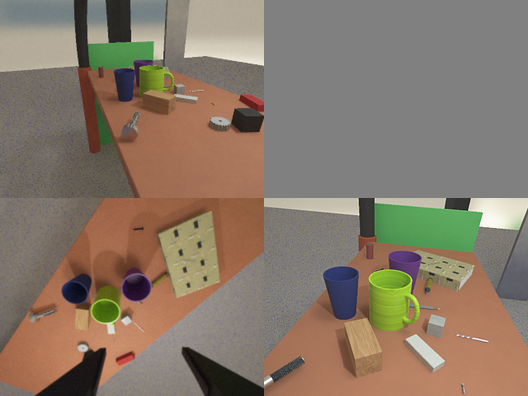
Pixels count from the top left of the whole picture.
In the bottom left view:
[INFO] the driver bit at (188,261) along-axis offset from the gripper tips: 37cm
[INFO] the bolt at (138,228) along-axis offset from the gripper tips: 37cm
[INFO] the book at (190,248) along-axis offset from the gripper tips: 36cm
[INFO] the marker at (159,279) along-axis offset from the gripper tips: 40cm
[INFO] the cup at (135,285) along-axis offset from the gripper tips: 40cm
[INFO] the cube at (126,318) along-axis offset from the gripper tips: 41cm
